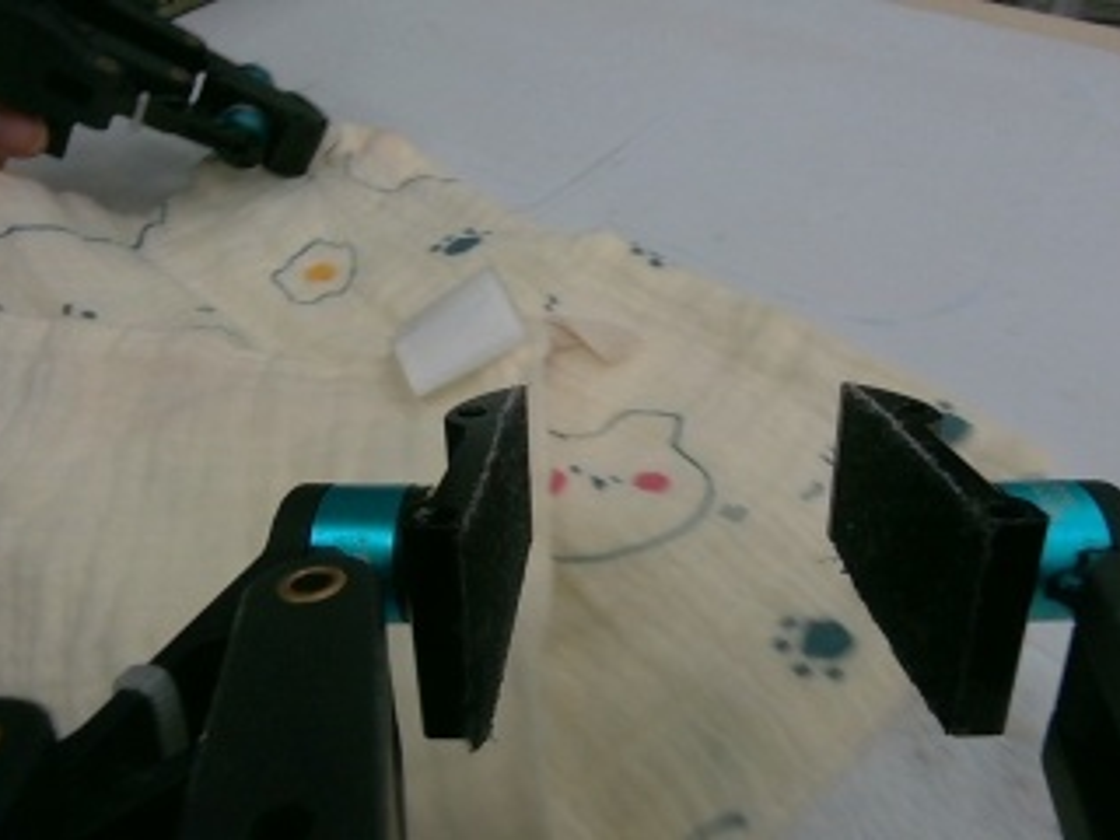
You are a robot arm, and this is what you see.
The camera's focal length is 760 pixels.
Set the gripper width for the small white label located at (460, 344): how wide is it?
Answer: 2.1 cm.
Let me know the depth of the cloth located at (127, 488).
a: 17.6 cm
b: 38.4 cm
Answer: a
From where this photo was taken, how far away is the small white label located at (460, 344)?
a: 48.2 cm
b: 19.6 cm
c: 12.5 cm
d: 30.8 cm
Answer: b
